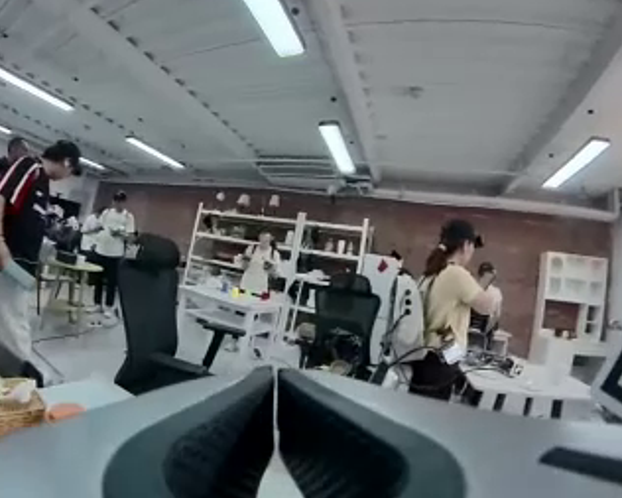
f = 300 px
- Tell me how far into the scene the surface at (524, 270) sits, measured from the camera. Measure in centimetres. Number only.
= 402.1
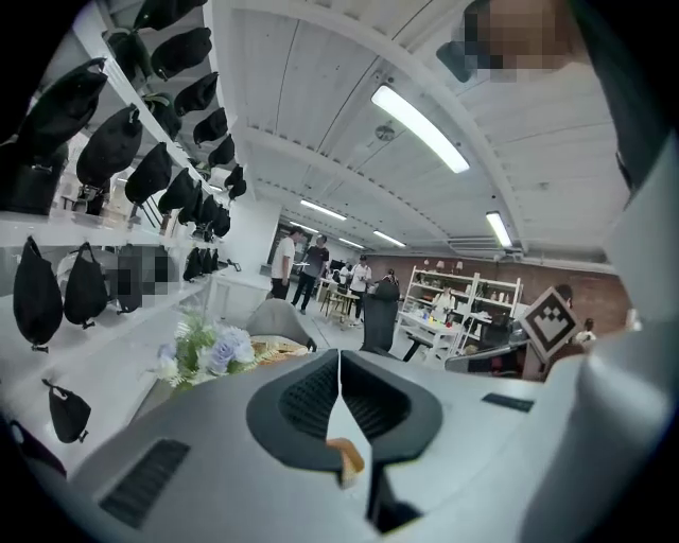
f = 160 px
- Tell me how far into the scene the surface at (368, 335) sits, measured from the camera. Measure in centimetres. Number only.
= 127.9
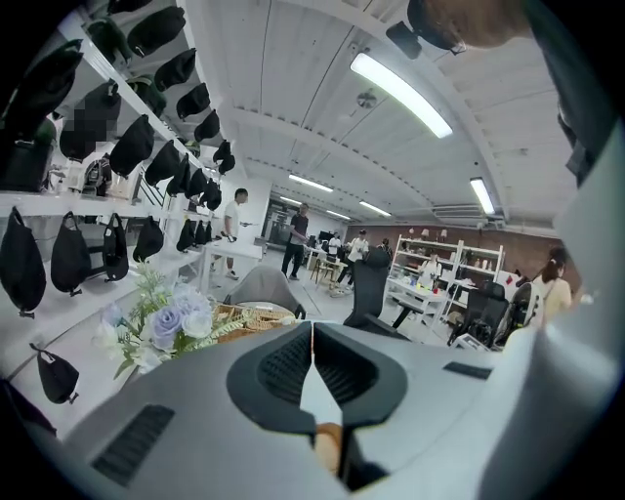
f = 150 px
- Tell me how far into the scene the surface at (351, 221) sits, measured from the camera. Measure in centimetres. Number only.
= 564.9
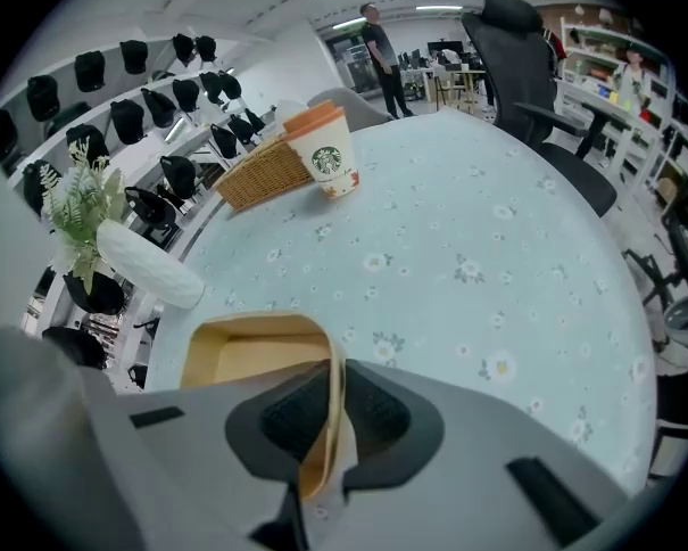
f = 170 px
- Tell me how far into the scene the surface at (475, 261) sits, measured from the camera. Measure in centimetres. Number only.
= 12.5
